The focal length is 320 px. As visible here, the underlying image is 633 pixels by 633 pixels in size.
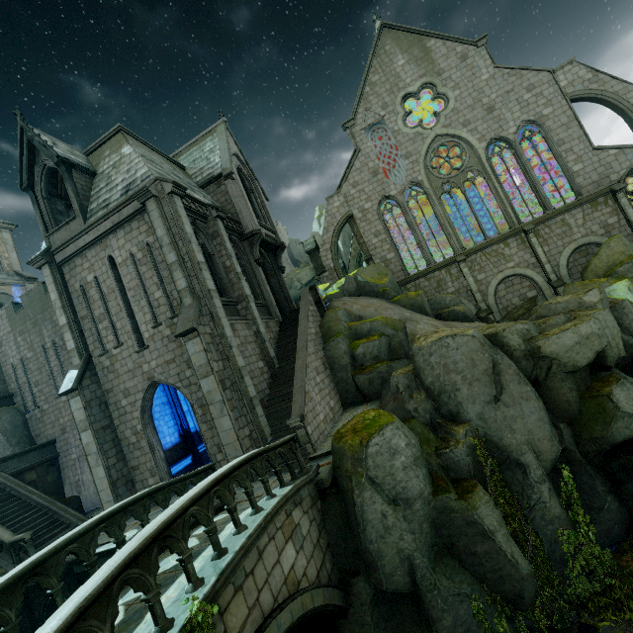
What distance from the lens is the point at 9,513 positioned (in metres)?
14.9

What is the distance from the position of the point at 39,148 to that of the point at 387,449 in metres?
20.2

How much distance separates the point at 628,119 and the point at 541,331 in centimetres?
2136

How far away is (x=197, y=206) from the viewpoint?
619 inches

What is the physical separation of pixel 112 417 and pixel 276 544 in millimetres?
11650

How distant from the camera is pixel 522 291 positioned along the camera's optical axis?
2334cm

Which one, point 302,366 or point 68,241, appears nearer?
point 302,366

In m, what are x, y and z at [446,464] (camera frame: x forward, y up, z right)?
(9.61, -4.49, 3.95)

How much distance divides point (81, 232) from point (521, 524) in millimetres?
20177

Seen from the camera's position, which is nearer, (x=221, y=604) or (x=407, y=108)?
(x=221, y=604)

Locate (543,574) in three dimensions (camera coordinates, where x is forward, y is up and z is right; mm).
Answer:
(8812, -7174, 6320)

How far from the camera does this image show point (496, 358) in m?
10.6

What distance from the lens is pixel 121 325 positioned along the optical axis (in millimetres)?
14391

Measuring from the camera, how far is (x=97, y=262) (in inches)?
580

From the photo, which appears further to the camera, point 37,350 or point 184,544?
point 37,350

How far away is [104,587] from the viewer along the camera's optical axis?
3.74 metres

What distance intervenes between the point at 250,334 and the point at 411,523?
1028 cm

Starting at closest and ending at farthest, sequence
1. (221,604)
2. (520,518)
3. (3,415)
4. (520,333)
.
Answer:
(221,604)
(520,518)
(520,333)
(3,415)

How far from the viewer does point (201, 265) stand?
13156 mm

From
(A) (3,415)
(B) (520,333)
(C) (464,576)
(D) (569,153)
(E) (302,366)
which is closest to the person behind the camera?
(C) (464,576)

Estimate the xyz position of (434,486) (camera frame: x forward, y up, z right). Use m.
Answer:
(9.11, -4.88, 3.40)

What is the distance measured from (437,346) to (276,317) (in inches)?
426

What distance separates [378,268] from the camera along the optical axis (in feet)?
80.4
